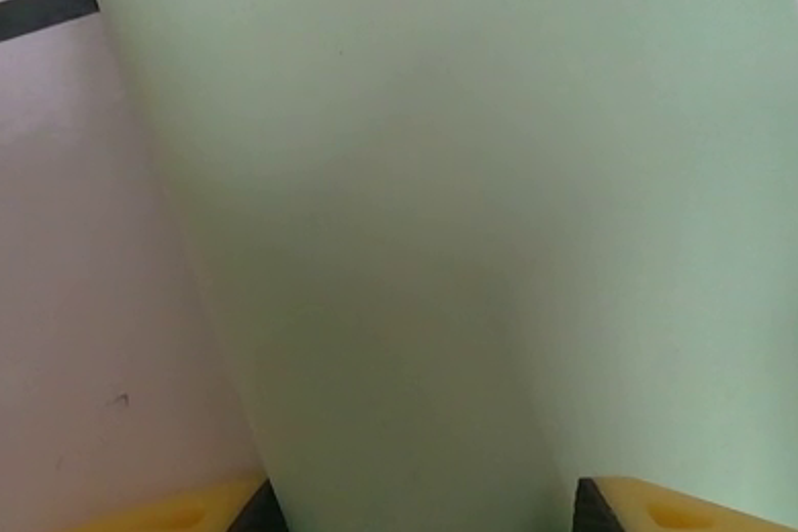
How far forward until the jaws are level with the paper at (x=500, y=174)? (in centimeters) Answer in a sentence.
The gripper's remaining advance to be level with the paper at (x=500, y=174) is 2.5 centimetres.
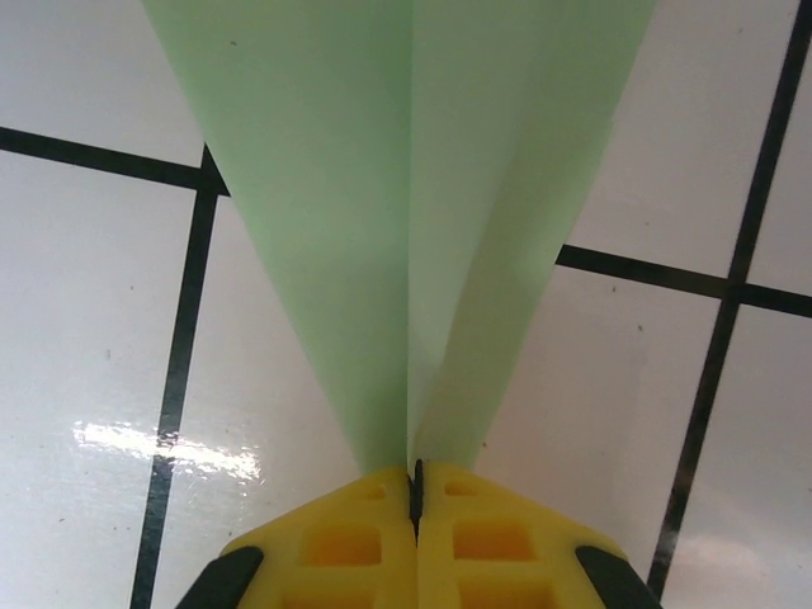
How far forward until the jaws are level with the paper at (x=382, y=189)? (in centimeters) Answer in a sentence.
The gripper's remaining advance to be level with the paper at (x=382, y=189) is 2.2 centimetres.
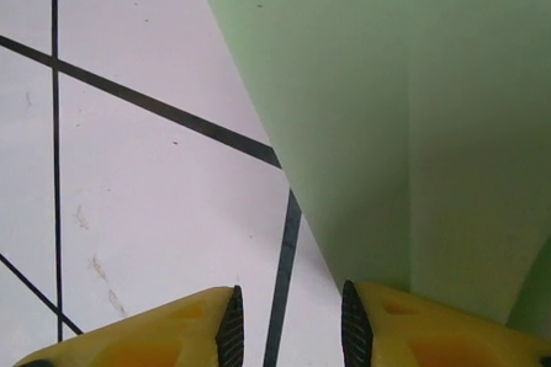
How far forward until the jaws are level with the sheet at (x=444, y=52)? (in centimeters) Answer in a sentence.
The gripper's remaining advance to be level with the sheet at (x=444, y=52) is 1.0 centimetres.
